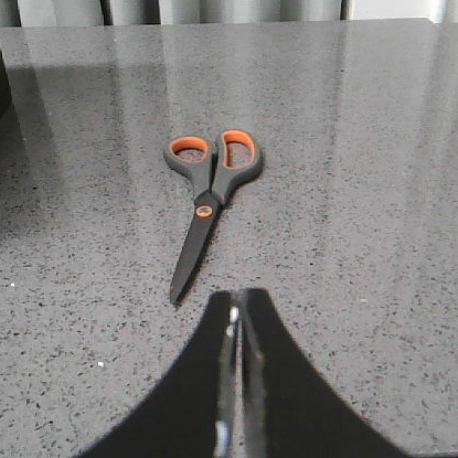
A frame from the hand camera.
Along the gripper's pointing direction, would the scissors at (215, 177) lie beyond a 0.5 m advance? nope
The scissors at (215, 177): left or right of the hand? The answer is left.
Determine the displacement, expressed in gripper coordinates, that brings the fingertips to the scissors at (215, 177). It's 0.015 m to the left, 0.066 m down and 0.276 m forward in the gripper's frame.
